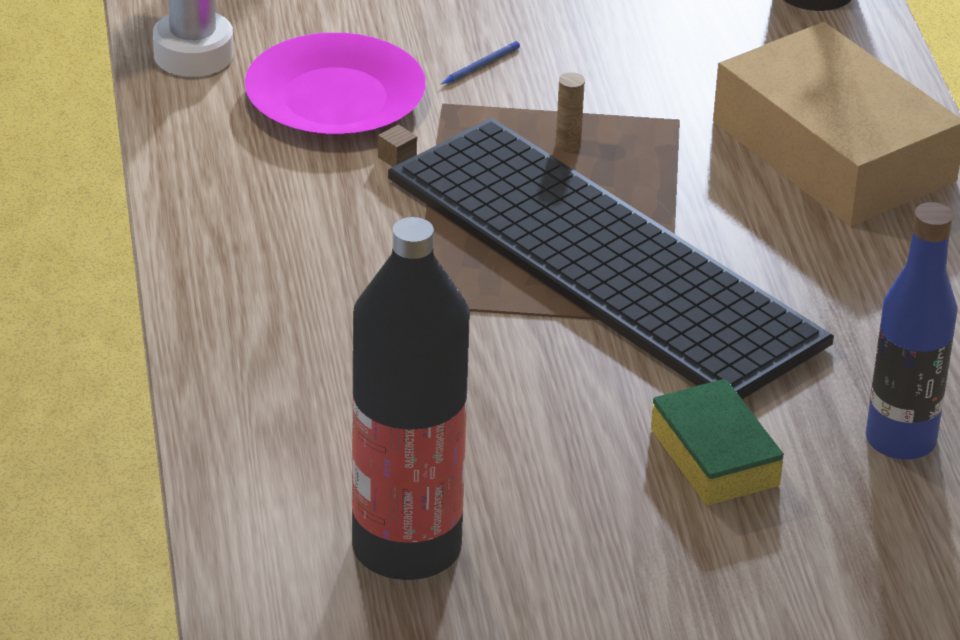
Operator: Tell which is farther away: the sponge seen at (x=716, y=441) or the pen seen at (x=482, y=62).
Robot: The pen
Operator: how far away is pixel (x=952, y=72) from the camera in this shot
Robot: 4.73 metres
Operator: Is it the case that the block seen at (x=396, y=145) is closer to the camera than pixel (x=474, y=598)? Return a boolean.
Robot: False
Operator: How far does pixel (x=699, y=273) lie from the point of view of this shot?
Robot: 2.76 metres
